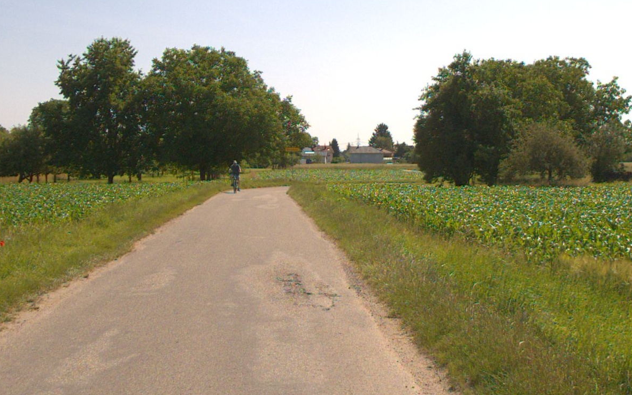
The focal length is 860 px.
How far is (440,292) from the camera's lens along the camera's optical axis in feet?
28.1

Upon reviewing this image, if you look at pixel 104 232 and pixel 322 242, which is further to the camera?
pixel 104 232

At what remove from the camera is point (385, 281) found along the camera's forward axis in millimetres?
10125

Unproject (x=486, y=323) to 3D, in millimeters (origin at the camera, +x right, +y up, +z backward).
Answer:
(1270, -893, -6504)

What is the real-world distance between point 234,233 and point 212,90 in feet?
193

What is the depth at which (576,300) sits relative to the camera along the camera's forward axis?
26.4 ft

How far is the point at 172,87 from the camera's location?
249ft

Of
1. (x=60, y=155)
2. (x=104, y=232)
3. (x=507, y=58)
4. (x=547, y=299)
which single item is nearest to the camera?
(x=547, y=299)

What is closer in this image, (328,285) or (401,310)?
(401,310)

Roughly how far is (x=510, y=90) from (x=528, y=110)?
2.21 m

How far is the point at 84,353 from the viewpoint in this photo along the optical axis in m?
6.98

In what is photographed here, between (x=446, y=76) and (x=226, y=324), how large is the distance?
63.7m

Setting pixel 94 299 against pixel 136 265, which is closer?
pixel 94 299

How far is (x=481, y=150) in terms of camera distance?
6390cm

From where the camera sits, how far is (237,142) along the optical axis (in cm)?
7710

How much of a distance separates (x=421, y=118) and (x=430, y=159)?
427cm

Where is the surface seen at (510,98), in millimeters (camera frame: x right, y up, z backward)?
(15296, 7387, -67635)

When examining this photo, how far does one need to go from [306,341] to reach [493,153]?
2359 inches

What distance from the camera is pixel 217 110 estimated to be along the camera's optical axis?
249 feet

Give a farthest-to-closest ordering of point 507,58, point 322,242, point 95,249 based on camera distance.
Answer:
point 507,58, point 322,242, point 95,249

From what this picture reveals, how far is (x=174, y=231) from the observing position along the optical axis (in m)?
19.2

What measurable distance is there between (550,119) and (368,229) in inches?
2394

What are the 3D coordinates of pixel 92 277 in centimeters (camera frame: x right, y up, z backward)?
(-300, -102, -1166)
